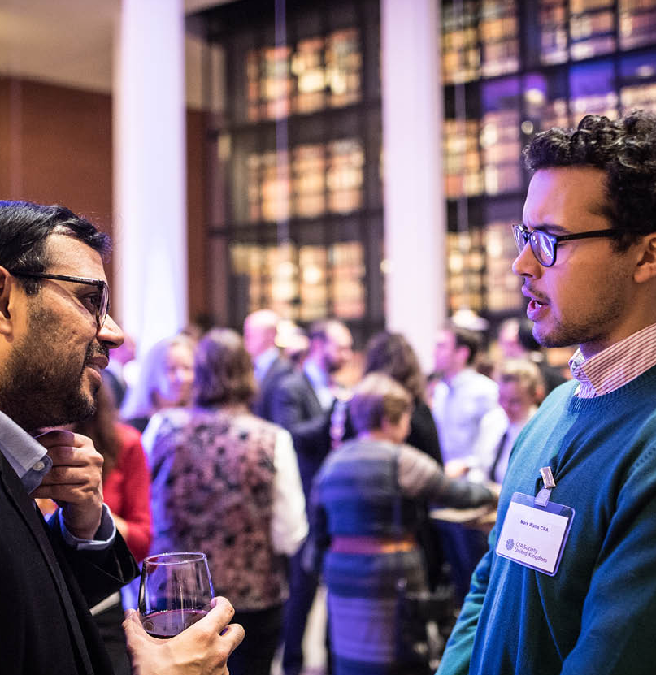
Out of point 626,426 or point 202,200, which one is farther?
point 202,200

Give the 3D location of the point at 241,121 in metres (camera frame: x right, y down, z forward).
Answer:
(-1.30, -3.23, 11.76)

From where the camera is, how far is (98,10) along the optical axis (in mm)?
9407

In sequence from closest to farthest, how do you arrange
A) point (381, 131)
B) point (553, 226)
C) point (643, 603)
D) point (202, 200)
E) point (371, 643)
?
point (643, 603) → point (553, 226) → point (371, 643) → point (381, 131) → point (202, 200)

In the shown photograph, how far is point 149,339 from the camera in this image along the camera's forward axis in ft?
18.6

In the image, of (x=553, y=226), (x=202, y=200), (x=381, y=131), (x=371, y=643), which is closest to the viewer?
(x=553, y=226)

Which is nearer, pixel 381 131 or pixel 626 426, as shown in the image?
pixel 626 426

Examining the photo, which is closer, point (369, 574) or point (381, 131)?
point (369, 574)

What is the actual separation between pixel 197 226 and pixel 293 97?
2.86 metres

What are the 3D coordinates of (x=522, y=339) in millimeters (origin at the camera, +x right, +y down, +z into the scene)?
(1091, 14, 4429)

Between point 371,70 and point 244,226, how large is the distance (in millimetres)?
3003

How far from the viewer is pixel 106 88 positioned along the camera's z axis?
12050mm

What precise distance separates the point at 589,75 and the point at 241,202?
528 cm

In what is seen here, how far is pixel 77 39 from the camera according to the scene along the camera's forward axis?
33.6 feet

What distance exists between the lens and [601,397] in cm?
123

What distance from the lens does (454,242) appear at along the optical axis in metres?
9.80

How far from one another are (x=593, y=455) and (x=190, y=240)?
12.1 m

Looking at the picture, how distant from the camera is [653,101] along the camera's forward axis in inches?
338

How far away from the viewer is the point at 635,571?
1021 millimetres

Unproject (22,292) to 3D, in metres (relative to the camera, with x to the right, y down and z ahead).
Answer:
(-0.42, -0.06, 1.09)

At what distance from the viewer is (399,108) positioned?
28.1ft

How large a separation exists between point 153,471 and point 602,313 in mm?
2005

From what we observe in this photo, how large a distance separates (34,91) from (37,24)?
1949mm
